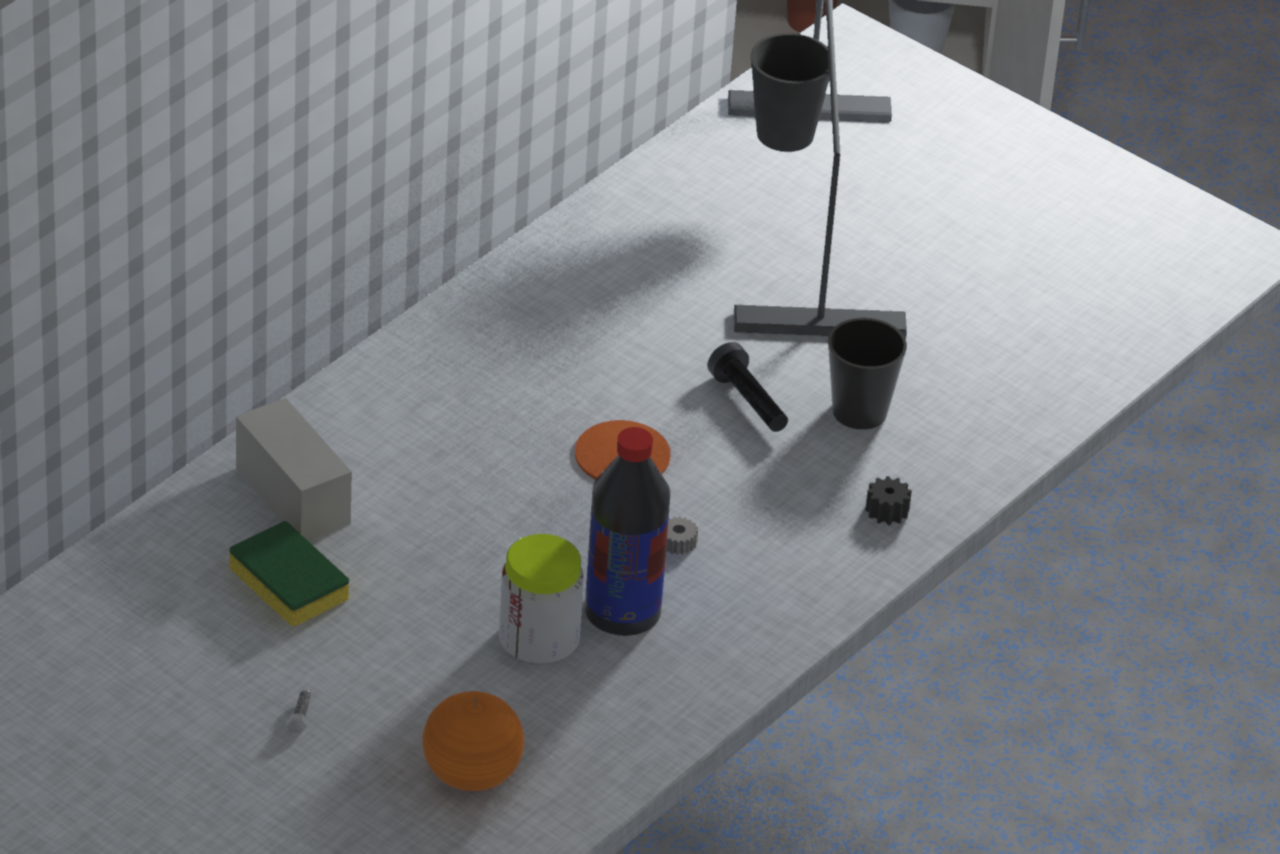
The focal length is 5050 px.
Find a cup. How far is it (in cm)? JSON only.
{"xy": [864, 370], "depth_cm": 451.9}
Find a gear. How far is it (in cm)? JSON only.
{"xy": [681, 535], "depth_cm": 443.4}
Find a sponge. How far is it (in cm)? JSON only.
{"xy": [289, 573], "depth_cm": 435.4}
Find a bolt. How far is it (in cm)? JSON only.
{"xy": [299, 714], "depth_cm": 423.8}
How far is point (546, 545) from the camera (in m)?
4.29
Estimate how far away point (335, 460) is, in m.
4.41
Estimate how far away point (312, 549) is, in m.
4.38
